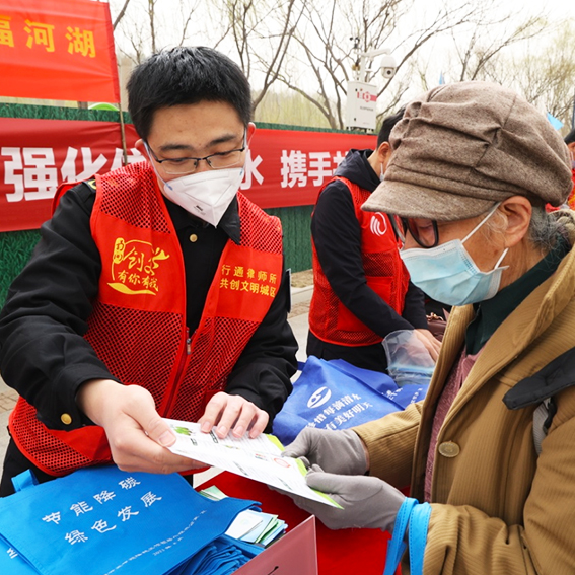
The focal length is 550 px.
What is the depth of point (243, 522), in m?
1.103
